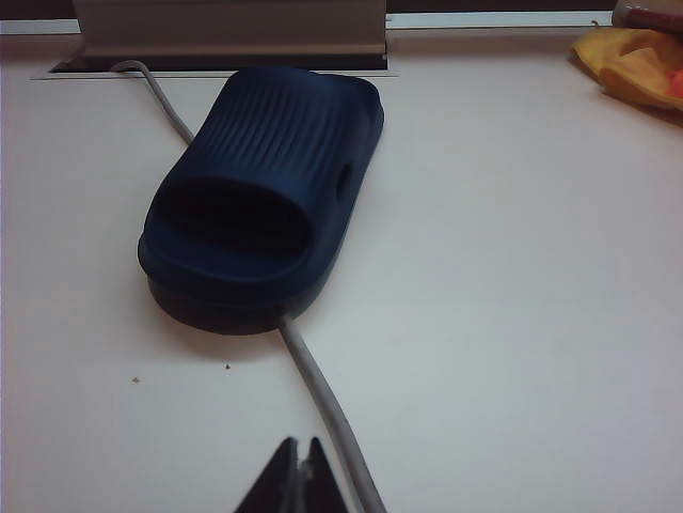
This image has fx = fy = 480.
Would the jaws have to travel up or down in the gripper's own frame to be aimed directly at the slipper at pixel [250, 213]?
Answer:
down
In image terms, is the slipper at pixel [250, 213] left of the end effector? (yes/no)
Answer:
yes
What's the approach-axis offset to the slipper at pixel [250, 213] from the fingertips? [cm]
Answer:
approx. 18.1 centimeters
